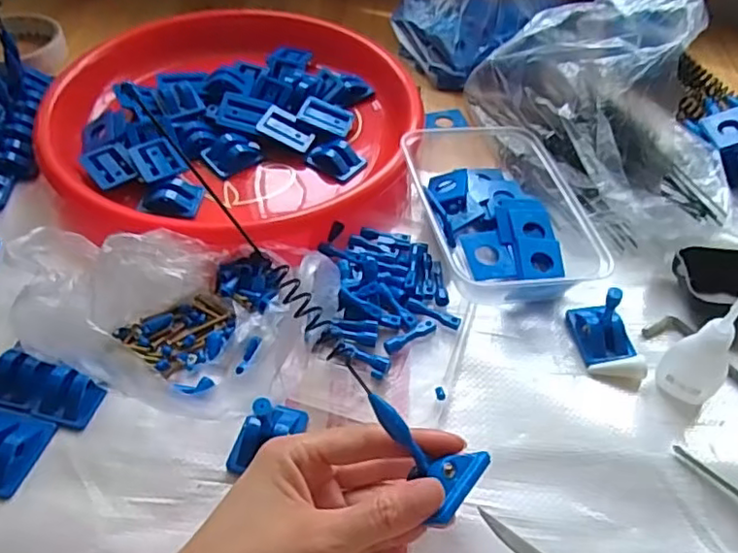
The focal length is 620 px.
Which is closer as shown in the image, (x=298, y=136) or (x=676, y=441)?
(x=676, y=441)

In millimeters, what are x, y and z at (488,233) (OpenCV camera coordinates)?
(89, -32, 458)

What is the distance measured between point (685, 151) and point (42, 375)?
19.39 inches

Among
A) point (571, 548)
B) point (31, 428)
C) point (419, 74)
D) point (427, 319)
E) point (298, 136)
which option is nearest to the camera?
point (571, 548)

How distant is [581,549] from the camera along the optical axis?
1.049 feet

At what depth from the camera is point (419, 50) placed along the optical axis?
61.1cm

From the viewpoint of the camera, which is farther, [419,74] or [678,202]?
[419,74]

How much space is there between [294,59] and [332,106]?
84 millimetres

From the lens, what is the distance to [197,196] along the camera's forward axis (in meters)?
0.484

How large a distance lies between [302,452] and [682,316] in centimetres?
28.4

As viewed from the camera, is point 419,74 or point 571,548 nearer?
point 571,548

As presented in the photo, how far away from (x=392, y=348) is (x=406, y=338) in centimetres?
1.2

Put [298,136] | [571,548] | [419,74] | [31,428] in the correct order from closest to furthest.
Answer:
[571,548] → [31,428] → [298,136] → [419,74]

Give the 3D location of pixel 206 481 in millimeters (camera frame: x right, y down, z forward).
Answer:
(-89, 112, 343)

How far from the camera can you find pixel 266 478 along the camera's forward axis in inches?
11.17

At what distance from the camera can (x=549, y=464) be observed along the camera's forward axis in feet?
1.145

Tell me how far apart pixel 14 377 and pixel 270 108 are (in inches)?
11.22

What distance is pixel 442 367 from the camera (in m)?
0.393

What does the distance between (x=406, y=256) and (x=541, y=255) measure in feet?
0.318

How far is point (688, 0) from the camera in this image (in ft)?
1.470

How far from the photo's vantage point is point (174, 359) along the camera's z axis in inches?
15.27

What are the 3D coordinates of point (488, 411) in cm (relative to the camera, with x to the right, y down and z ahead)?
(7.2, 8.1, 37.0)

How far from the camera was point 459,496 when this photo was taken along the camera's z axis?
0.273 metres
